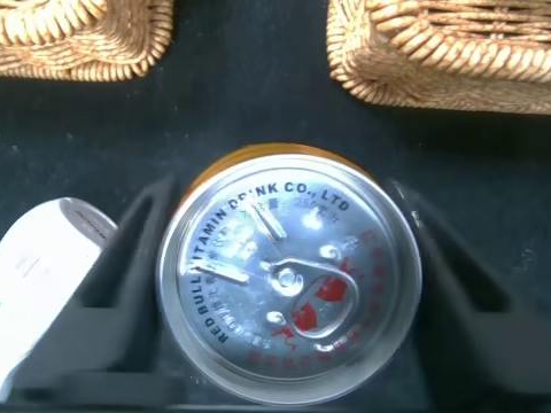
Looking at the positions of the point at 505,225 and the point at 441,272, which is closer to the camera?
the point at 441,272

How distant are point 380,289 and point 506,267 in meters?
0.116

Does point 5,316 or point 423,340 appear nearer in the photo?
point 423,340

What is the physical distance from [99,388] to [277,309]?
44mm

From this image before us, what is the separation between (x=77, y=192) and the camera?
0.171 m

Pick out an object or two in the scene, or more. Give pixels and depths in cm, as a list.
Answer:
- short gold can [287, 275]: 9.4 cm

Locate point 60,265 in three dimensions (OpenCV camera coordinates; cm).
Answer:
(-8.4, 2.3, 13.9)

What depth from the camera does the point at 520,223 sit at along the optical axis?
0.176 meters

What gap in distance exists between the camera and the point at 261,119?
169 mm

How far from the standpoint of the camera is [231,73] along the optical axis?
0.545 ft

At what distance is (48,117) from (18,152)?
22 millimetres

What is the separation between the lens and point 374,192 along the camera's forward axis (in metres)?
0.096

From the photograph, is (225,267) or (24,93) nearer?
(225,267)

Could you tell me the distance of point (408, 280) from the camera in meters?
0.096

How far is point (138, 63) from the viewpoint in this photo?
15.4cm

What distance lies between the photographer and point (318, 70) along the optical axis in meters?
0.166

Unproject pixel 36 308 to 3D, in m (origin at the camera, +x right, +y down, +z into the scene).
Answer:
(-0.094, 0.040, 0.139)

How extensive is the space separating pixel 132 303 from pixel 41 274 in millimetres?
78
